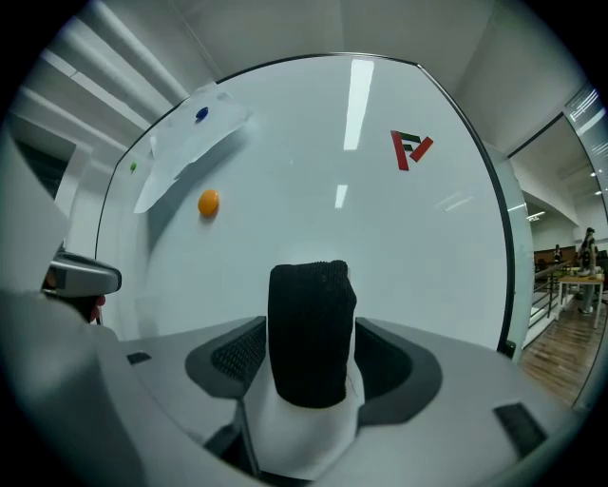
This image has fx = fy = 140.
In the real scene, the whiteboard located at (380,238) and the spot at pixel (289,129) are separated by 159 millimeters, point to point.
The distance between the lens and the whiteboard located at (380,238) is 113 millimeters.
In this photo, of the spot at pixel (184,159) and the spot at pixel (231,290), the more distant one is the spot at pixel (184,159).
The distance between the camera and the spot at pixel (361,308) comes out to 108 millimeters.
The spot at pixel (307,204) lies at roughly 127 millimeters from the camera.
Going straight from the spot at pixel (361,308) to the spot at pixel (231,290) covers 120 millimeters.
